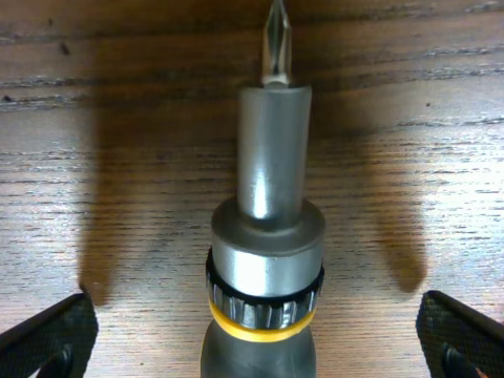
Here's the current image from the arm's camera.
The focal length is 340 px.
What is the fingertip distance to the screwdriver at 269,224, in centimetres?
I'd put it at 4.4 centimetres.
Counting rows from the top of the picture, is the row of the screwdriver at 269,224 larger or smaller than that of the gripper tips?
The row number is smaller for the screwdriver at 269,224.
